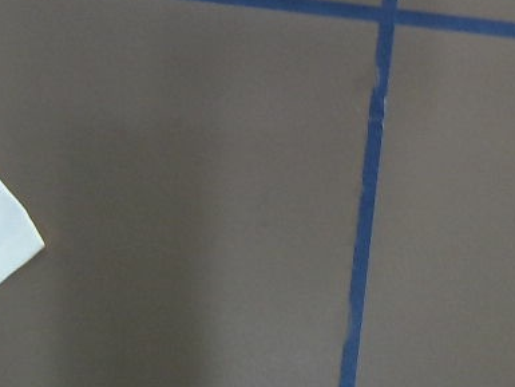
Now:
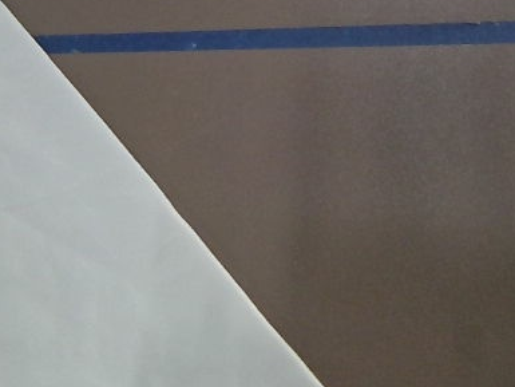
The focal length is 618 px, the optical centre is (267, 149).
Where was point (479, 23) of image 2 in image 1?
out of view
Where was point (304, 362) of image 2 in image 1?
[2, 180]
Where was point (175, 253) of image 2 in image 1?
out of view
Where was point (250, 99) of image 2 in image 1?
out of view
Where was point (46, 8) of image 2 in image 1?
out of view
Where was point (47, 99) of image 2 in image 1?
out of view
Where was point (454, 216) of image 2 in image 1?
[93, 103]
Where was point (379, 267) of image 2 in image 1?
[48, 129]
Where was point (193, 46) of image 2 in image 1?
out of view
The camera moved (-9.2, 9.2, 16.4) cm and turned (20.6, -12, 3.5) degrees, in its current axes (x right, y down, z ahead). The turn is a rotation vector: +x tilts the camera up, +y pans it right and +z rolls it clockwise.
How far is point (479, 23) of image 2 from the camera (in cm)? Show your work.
Same point in image 1: out of view, so can't triangulate
Depth by eye ≈ 25.2 cm
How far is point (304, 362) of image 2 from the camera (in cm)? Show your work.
Same point in image 1: (2, 180)
Lens distortion: small
With the camera's turn undone = (2, 180) rotated by (-20.6, 12, -3.5) degrees = (139, 421)
Shift in x = 139 - 304 = -165 px
Pixels from centre = 139 - 267 = -128 px
Depth = (focal length * move right - pixels from centre * move ahead) / shift = (618 * (-9.2) - (-128) * 16.4) / (-165) = (-5685.6 - (-2099.2)) / (-165) = -3586.4 / (-165) = 21.7 cm
